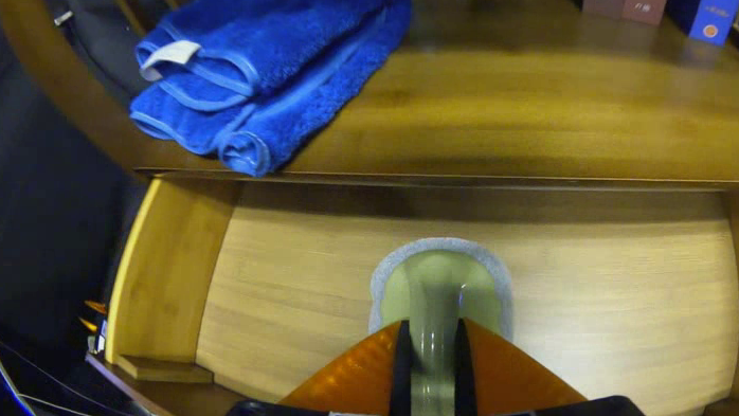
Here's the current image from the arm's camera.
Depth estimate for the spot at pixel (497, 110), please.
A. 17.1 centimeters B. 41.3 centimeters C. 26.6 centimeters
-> A
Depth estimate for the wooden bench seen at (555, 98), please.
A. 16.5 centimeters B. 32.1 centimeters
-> A
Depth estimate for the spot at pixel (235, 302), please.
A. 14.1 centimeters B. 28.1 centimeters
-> B
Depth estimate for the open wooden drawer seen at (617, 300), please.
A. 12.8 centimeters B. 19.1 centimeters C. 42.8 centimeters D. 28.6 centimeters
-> B
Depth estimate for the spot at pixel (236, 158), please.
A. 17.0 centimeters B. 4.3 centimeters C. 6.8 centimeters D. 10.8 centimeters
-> A
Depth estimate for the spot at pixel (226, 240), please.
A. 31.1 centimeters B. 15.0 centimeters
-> A
